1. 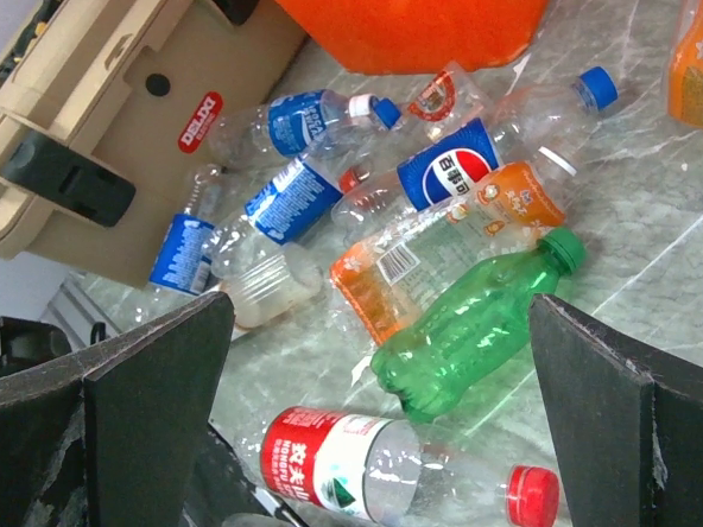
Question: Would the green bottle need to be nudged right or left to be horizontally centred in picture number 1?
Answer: Left.

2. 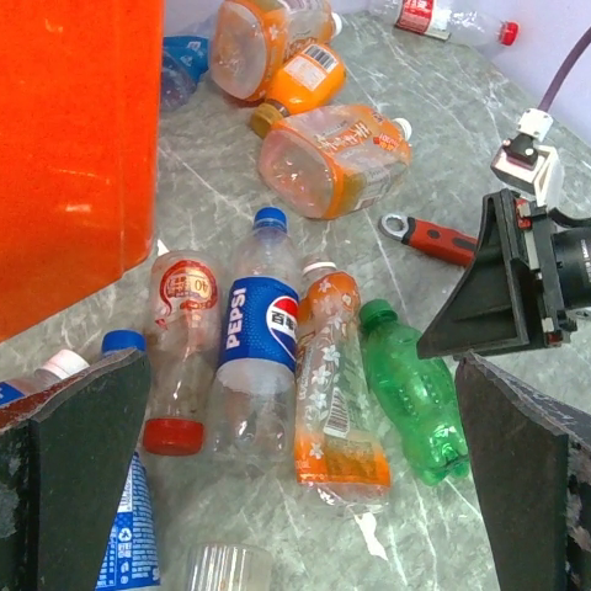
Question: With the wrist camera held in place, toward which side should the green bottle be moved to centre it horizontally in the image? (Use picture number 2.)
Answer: Left.

